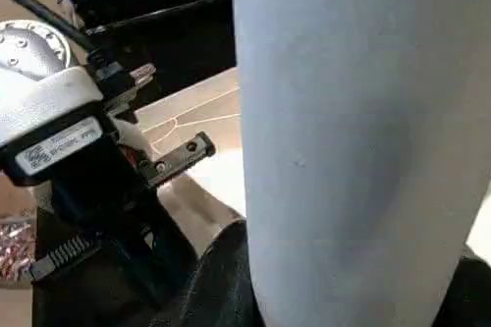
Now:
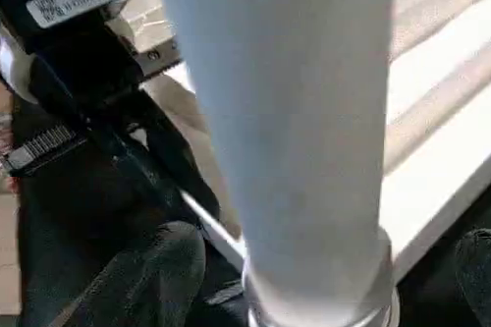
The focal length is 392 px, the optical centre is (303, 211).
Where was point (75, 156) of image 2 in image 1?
[82, 257]
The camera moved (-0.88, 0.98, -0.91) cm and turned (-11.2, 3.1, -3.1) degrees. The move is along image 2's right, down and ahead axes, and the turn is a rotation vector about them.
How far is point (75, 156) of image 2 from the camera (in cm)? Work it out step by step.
Match in image 1: (82, 257)
Lens distortion: small
Corrected for the turn = (82, 257) rotated by (11.2, -3.1, 3.1) degrees = (53, 167)
Parallax in x = 53 − 75 = -22 px
Pixels from centre = 53 − 303 = -250 px
Depth = (focal length × move right − pixels from centre × move ahead) / parallax = (392 × (-0.88) − (-250) × (-0.91)) / (-22) = (-344.96 − 227.5) / (-22) = -572.46 / (-22) = 26.0 cm
